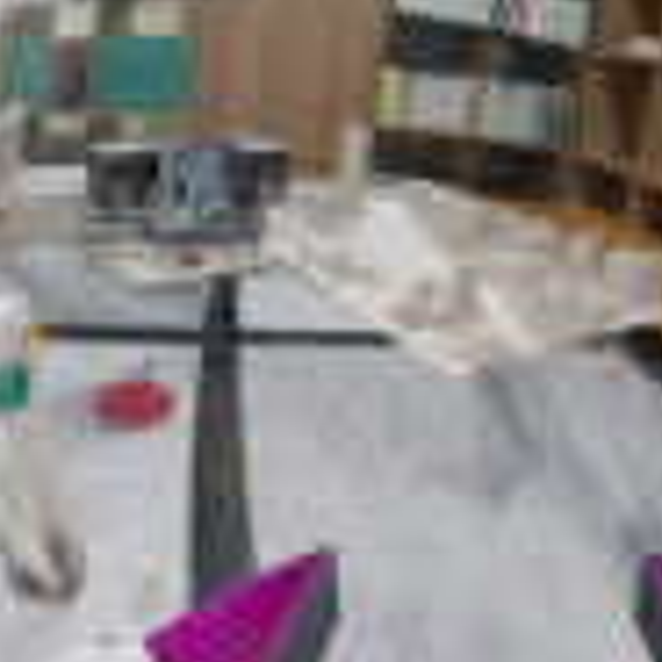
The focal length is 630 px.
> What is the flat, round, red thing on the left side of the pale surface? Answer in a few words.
A red disc, perhaps a coaster
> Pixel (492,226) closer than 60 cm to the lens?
nope
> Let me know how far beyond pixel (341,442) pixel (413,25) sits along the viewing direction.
204.5 cm
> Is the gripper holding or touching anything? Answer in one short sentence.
No, the gripper does not appear to be holding or touching anything.
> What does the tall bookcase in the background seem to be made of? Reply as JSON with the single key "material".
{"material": "wood"}
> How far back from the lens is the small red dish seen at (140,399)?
64.2 cm
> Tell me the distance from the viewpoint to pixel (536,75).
285.6 cm
